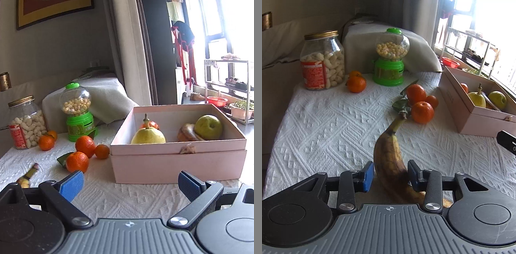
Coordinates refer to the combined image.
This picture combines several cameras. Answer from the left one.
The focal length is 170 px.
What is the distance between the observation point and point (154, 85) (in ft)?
2.21

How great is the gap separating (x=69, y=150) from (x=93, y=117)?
125mm

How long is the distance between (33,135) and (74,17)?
43.69 inches

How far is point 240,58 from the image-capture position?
148.6 cm

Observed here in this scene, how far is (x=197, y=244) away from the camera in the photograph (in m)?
0.04

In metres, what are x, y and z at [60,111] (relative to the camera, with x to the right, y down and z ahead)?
(-0.194, -0.044, 0.457)

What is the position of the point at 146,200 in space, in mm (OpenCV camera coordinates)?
(26, 97, 205)

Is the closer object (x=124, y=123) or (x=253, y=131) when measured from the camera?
(x=124, y=123)

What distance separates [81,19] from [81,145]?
1.20 meters

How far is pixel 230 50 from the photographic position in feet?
6.40

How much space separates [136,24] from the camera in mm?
555

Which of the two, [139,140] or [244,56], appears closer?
[139,140]

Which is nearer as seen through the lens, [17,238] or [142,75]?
[17,238]

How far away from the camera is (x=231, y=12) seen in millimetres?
1644

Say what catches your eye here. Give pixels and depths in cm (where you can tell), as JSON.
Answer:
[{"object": "yellow pear", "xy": [148, 135], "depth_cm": 25.6}, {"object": "tangerine", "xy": [151, 124]}, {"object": "green apple", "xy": [208, 126], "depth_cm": 27.6}, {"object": "pink box", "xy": [177, 166], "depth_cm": 21.4}]

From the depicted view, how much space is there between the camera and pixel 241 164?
0.19m

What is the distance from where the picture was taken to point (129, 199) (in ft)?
0.69

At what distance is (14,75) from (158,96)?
3.869 feet
